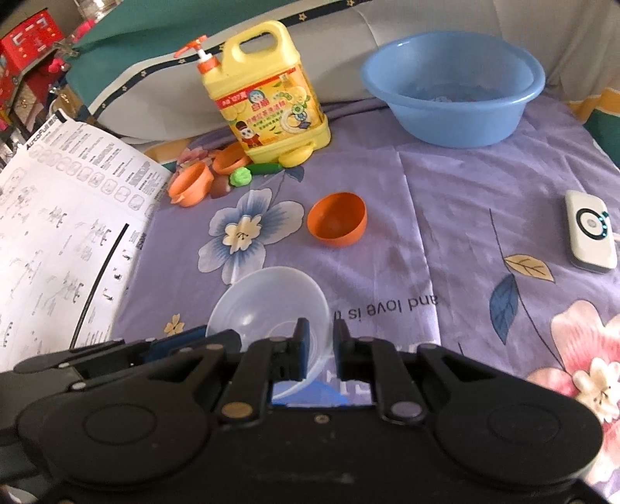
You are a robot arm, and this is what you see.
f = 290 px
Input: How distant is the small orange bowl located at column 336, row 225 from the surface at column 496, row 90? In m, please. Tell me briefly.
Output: That's roughly 0.382 meters.
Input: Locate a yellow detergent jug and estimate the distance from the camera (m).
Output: column 264, row 105, 0.382 meters
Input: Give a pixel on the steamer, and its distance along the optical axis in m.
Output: The camera can't see the steamer from here.
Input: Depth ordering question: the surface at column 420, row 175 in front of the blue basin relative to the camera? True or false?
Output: True
